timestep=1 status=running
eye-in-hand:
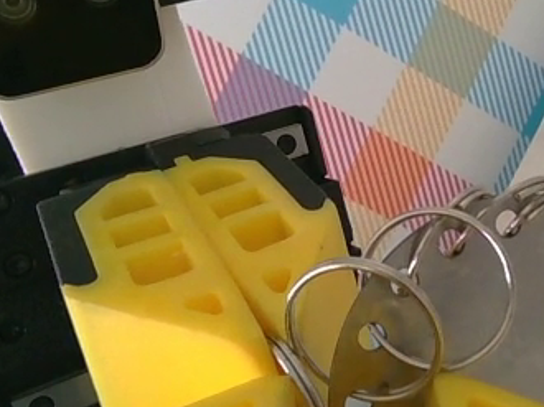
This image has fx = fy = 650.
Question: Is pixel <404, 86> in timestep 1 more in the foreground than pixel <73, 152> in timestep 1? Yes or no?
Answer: No.

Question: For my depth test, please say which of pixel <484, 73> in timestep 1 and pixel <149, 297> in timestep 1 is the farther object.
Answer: I think pixel <484, 73> in timestep 1.

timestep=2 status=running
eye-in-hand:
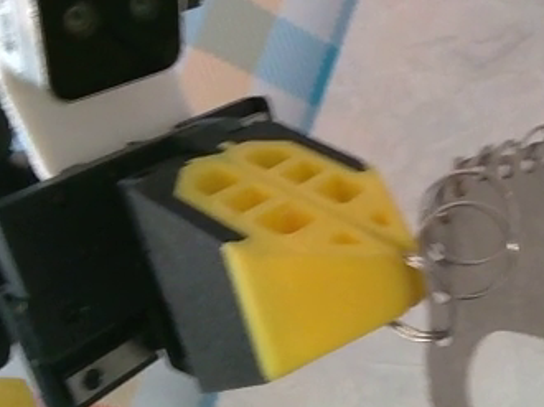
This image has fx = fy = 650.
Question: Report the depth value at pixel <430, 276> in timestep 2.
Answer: About 147 mm.

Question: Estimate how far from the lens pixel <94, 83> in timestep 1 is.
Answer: I'd estimate 158 mm.

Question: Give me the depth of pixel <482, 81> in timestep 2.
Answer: The depth is 553 mm.

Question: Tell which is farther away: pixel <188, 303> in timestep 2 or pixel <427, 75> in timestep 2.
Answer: Farther: pixel <427, 75> in timestep 2

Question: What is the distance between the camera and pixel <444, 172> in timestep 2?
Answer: Roughly 559 mm from the viewpoint.

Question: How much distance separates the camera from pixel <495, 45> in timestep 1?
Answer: It's 768 mm away.

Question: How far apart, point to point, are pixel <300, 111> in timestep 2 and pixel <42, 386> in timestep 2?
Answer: Around 717 mm.

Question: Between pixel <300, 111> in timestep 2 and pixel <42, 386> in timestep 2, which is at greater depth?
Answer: Pixel <300, 111> in timestep 2, I'd say.

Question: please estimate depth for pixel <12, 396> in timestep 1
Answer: It's 166 mm away.

